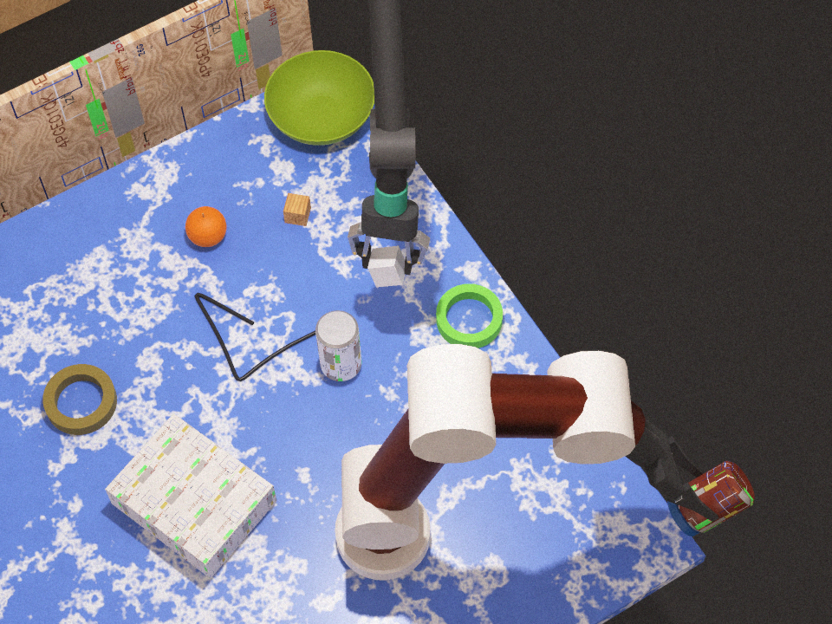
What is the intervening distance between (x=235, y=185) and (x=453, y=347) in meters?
0.84

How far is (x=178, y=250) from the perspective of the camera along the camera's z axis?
2830mm

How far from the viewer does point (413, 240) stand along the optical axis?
8.352 feet

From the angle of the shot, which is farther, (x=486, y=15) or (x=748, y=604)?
(x=486, y=15)

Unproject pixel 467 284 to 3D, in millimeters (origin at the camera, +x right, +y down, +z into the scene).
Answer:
(83, -44, 2764)

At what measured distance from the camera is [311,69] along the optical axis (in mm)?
2963

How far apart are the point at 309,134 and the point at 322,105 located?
0.214 ft

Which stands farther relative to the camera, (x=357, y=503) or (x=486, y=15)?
(x=486, y=15)

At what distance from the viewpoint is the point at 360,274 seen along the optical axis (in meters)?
2.80

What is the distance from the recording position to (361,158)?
2.91 metres

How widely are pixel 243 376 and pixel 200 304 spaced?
5.90 inches

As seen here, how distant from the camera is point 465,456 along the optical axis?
2.19 meters

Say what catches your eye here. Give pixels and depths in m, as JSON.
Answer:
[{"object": "bowl", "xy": [319, 97], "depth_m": 2.967}]

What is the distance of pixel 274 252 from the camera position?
282.6 centimetres

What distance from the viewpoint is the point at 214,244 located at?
9.220 feet

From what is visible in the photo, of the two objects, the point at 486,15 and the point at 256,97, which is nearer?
the point at 256,97

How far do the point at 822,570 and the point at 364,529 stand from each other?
1.38m

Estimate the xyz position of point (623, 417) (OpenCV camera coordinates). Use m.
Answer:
(0.272, 0.138, 2.251)
